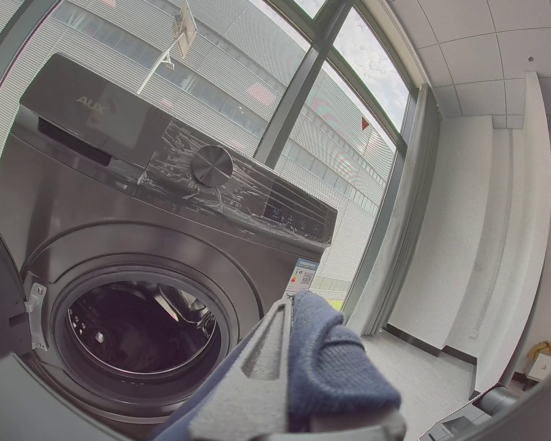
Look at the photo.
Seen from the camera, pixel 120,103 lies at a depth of 207 millimeters.
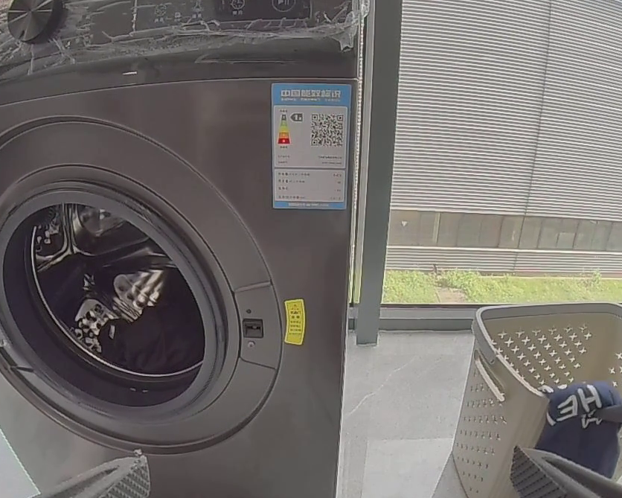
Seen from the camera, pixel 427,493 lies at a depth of 667 millimeters.
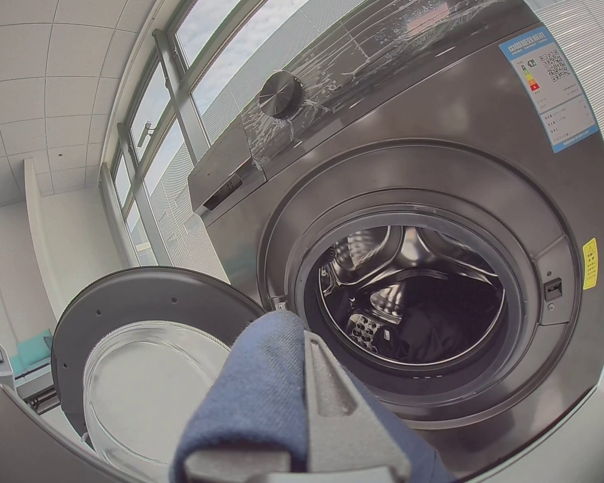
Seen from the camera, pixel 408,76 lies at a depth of 157 millimeters.
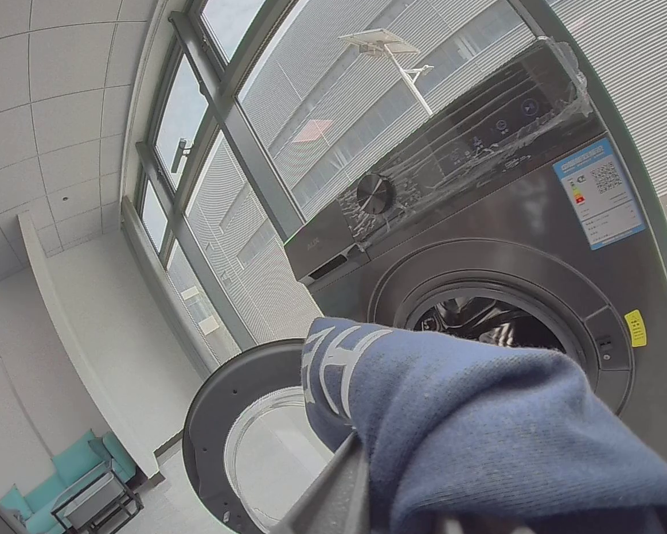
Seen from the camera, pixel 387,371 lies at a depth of 80 millimeters.
